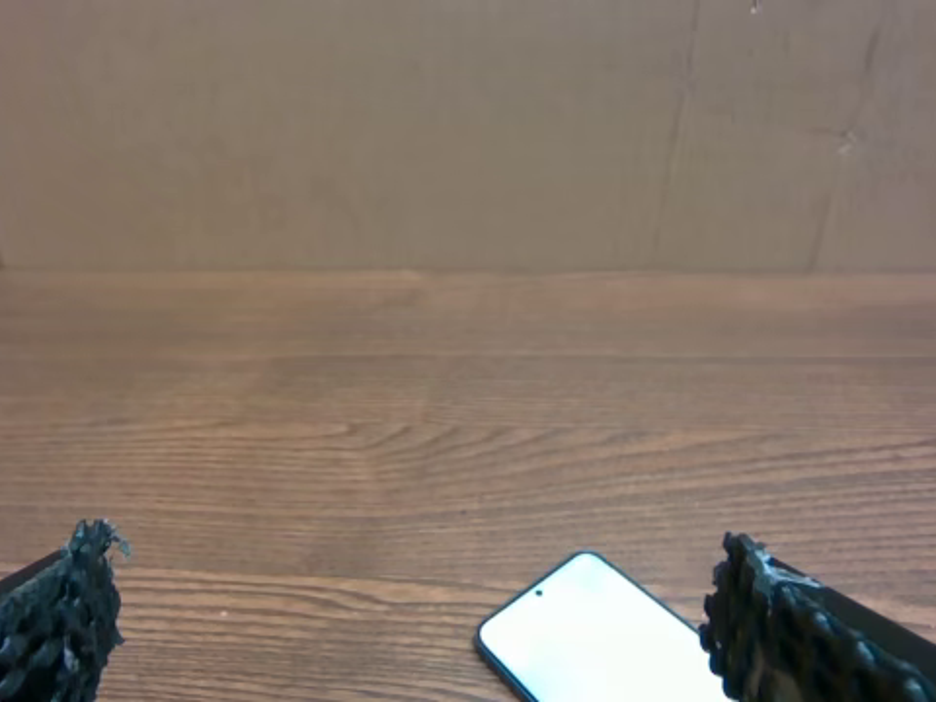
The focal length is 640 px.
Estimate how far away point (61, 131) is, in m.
0.592
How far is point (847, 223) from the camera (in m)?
0.572
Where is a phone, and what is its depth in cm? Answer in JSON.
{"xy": [582, 642], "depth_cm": 26.1}
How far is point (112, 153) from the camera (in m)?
0.598
